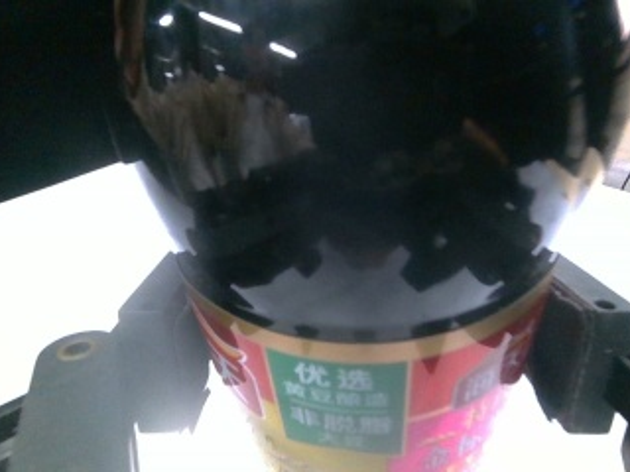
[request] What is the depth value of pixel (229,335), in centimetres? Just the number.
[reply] 5.8
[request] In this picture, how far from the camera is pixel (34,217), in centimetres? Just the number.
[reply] 35.5
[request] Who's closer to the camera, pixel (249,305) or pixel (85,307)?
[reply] pixel (249,305)
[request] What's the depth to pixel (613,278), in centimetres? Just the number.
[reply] 23.4
